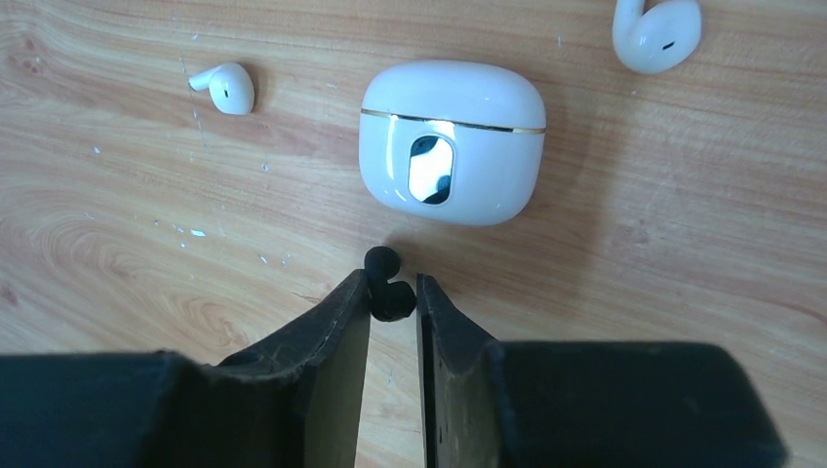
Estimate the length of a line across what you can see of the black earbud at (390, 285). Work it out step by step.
Physical size ≈ 2.7 cm
Endpoints: (385, 246), (395, 320)
Size in pixels = sqrt((395 - 385)^2 + (320 - 246)^2) = 75 px
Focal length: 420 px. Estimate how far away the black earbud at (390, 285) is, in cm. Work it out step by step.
Depth = focal length * physical size / size in pixels = 420 * 2.7 / 75 = 15.1 cm
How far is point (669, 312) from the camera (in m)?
0.12
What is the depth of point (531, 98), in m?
0.11
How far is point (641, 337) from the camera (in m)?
0.13
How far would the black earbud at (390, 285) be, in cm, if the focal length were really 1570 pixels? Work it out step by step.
Depth = focal length * physical size / size in pixels = 1570 * 2.7 / 75 = 56.5 cm
